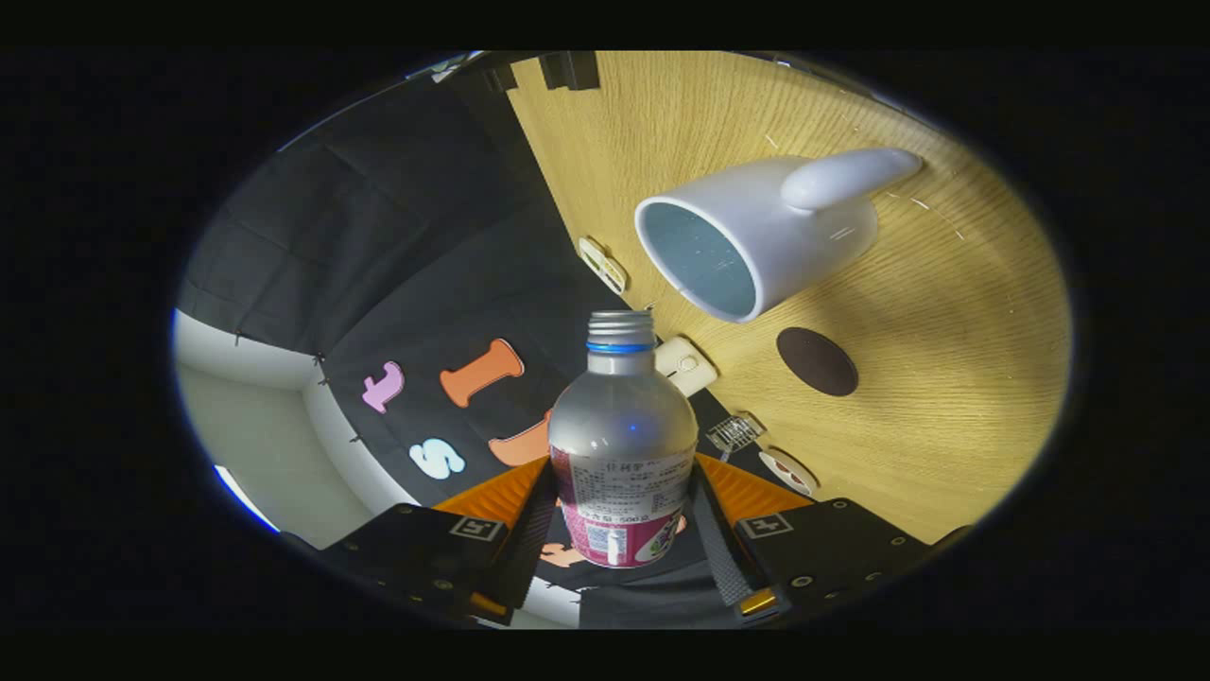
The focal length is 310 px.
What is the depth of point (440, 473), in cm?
97.4
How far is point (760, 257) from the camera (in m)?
0.082
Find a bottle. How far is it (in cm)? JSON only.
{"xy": [624, 422], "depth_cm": 10.6}
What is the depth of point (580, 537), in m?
0.124
